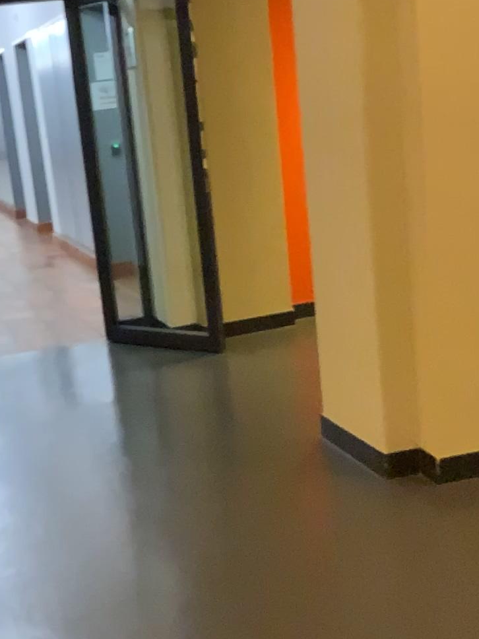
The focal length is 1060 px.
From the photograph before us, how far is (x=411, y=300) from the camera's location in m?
3.61

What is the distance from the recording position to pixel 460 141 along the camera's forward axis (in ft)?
11.4

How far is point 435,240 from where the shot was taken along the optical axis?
139 inches

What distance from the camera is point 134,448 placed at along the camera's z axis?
4.32m

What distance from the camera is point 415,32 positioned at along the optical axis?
337cm

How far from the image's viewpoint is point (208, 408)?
476cm

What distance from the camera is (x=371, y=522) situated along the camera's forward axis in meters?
3.41
